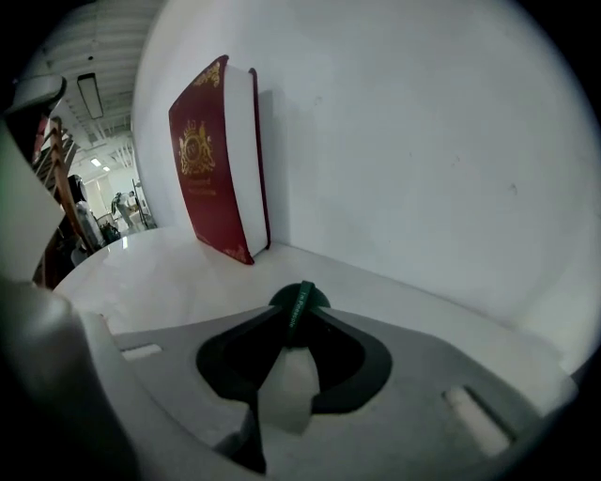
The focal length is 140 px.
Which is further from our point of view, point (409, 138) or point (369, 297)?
point (369, 297)

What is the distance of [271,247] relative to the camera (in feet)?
0.651

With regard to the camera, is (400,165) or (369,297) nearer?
(400,165)

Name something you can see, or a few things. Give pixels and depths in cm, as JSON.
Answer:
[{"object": "red book", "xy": [211, 161], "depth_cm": 11.7}]

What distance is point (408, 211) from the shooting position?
10.2cm

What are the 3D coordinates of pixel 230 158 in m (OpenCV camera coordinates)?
(-0.060, -0.070, 0.108)

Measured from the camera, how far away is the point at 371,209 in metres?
0.120

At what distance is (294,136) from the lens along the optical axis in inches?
4.93

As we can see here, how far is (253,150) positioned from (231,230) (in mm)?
89

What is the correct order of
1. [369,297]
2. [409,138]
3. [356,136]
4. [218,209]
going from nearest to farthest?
1. [409,138]
2. [356,136]
3. [369,297]
4. [218,209]

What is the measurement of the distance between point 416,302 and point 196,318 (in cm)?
21.3

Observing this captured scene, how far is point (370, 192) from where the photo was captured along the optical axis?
11.4cm

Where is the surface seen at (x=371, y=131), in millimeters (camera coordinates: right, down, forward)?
(58, -85, 90)

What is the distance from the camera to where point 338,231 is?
0.149 meters

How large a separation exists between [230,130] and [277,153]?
58 mm

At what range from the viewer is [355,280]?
0.142 meters

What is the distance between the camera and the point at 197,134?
0.111 meters

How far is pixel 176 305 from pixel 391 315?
21.3 cm
